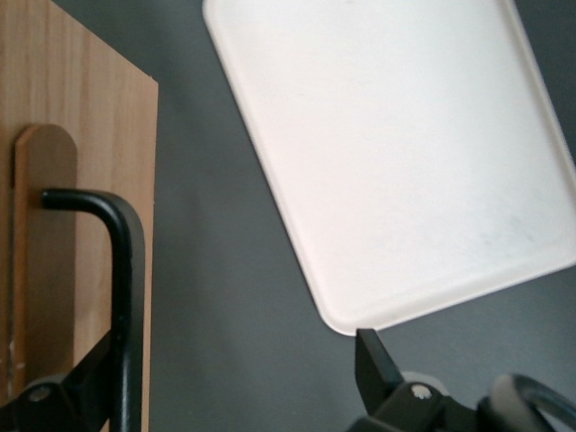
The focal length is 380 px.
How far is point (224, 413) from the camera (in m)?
0.414
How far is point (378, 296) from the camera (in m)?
0.387
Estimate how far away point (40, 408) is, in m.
0.094
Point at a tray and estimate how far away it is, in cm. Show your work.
Location: (387, 82)
Endpoints: (265, 168), (536, 67)
Span in the image = √((536 − 265)² + (168 − 67)²) = 289 px
True span ≈ 27.3 cm
Distance from the camera = focal length × true span / span in the image = 380 × 27.3 / 289 = 35.9 cm
